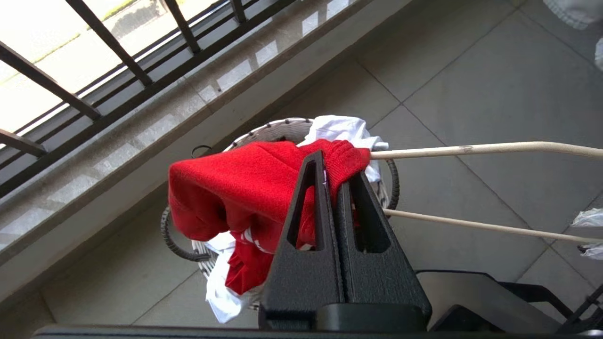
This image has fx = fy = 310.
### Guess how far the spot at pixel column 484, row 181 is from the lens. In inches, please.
36.8 in

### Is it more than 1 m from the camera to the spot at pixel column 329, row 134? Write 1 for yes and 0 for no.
0

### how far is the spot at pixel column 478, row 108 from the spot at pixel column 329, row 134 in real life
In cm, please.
68.5 cm

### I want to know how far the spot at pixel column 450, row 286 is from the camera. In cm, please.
62.3 cm

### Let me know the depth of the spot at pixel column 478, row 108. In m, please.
1.002 m

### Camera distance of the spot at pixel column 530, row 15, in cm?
109.0 cm

